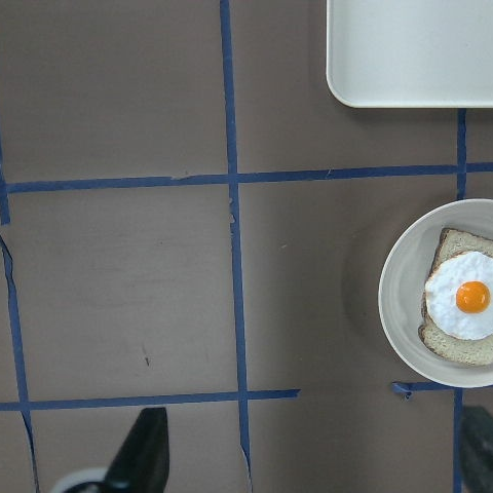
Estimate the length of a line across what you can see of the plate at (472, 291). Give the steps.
Actual span: about 19.9 cm
Edges: (472, 199), (472, 386)
Span in pixels = 386 - 199 = 187 px
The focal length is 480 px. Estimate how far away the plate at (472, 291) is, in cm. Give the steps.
Distance = focal length * actual span / span in pixels = 480 * 19.9 / 187 = 51.1 cm
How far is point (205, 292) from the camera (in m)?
0.515
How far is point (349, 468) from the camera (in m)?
0.542
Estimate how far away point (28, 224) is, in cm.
50.2
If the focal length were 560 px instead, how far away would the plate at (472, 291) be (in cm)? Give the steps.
Distance = focal length * actual span / span in pixels = 560 * 19.9 / 187 = 59.6 cm
